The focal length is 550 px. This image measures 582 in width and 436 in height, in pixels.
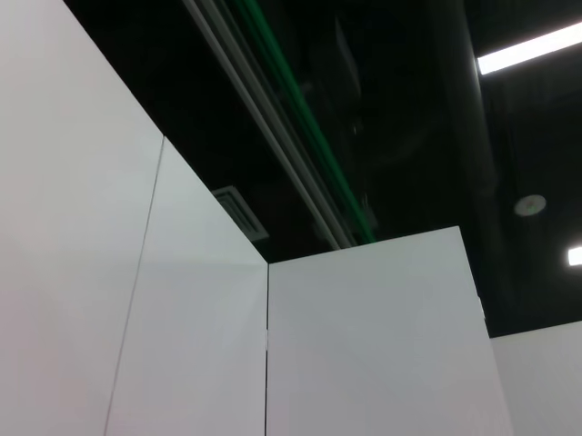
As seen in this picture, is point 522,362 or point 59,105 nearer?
point 59,105

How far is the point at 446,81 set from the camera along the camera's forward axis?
9.423 feet

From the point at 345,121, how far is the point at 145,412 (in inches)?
100.67

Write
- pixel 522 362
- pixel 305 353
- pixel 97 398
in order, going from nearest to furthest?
pixel 97 398 < pixel 305 353 < pixel 522 362

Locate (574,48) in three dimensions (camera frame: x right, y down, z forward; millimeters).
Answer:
(1427, -851, 2760)

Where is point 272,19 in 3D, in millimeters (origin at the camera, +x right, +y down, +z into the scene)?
(-58, -912, 2521)

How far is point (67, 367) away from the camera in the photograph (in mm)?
566

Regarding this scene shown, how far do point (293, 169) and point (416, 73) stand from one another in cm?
80.0

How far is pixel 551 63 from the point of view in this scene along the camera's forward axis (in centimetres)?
283.1

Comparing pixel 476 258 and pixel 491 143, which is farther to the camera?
pixel 476 258

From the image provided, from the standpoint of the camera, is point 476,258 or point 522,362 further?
point 476,258

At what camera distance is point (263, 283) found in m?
1.134

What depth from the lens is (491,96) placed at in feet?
9.825

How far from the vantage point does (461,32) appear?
8.672ft

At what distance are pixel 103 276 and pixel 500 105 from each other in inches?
112.51

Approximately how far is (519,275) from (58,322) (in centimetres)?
446.5

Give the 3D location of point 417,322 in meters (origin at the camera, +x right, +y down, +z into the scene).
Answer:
(0.238, 0.183, 0.998)

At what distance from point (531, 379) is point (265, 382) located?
88.6 centimetres

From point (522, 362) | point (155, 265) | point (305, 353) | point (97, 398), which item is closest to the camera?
point (97, 398)

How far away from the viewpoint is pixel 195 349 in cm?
81.6

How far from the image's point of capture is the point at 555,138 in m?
3.269

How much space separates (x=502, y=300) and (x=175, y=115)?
11.150 feet

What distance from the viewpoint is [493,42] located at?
8.931ft
